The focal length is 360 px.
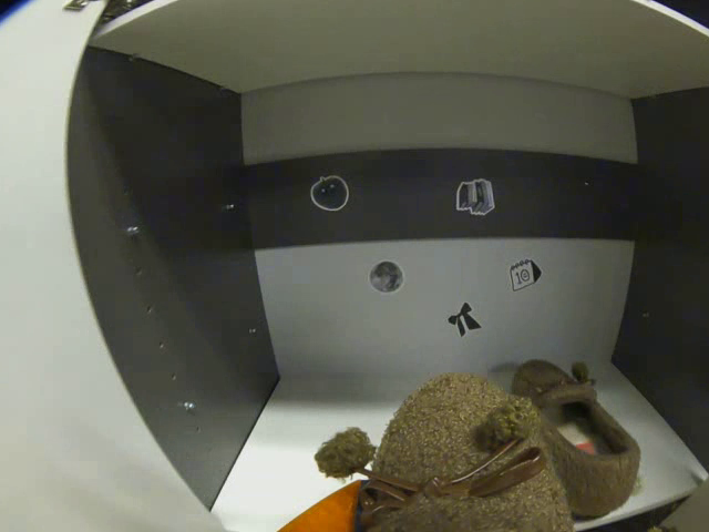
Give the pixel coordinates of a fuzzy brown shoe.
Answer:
(464, 466)

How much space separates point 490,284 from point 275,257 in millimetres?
274

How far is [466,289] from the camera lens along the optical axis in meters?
0.430

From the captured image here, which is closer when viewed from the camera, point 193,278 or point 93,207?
point 93,207

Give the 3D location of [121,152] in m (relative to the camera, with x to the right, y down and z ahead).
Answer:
(-0.159, -0.094, 0.193)

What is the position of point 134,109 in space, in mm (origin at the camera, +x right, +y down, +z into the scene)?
(-162, -138, 200)

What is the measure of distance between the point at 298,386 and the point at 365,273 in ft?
0.681

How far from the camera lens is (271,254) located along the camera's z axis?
441 millimetres

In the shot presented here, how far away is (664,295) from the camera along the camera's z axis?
11.80 inches

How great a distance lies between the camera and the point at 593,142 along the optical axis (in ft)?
1.155

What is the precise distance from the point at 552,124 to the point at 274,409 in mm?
543

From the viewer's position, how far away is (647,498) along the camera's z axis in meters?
0.171

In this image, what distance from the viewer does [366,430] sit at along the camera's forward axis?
37.0cm

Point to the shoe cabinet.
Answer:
[437, 21]

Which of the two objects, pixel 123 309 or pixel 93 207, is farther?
pixel 123 309

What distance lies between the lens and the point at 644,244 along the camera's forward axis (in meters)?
0.344

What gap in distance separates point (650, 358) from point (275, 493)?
1.555 ft

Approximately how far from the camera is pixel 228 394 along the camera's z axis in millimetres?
330

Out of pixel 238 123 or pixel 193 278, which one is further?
pixel 238 123
